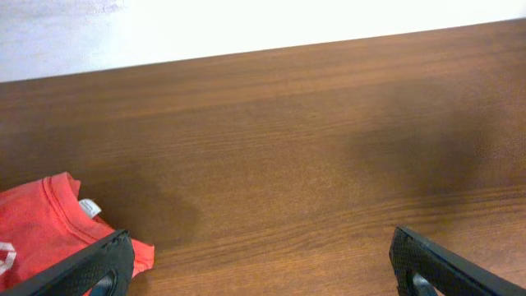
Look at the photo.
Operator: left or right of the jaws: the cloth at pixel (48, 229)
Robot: left
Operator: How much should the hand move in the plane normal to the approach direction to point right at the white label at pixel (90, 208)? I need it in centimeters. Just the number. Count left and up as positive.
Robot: (19.5, -12.0)
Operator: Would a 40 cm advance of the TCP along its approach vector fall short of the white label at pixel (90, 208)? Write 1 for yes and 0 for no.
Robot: 0
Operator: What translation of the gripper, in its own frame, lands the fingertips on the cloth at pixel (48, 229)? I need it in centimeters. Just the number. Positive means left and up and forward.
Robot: (22.9, -12.8, 14.3)
